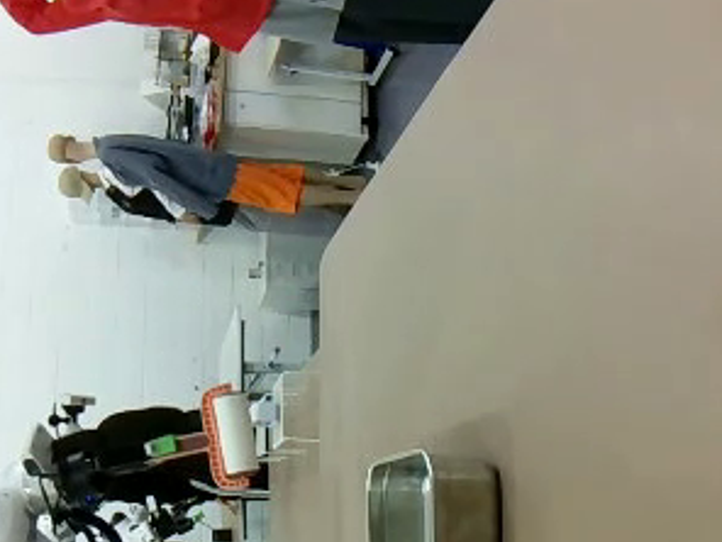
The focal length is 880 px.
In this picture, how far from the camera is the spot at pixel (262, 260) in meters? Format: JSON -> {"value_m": 5.44}
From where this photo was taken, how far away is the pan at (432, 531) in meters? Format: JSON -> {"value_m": 0.57}
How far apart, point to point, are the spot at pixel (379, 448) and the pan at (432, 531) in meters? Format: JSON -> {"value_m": 0.37}
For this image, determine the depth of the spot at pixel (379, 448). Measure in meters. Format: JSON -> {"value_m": 0.94}
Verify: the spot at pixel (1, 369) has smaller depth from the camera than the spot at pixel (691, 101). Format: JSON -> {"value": false}
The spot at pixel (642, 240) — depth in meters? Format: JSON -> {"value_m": 0.45}
